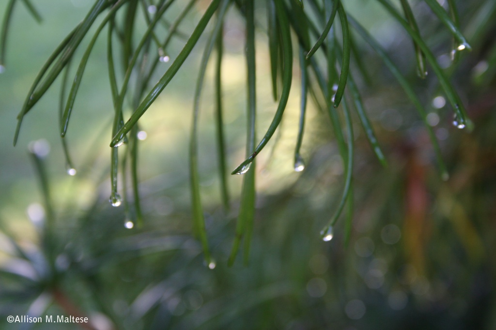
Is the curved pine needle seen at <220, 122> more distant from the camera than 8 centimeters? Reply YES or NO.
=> YES
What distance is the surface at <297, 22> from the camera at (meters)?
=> 0.159 meters
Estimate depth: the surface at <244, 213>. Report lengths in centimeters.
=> 14.9 centimeters
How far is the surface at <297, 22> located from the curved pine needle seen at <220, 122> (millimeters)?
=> 30 millimeters
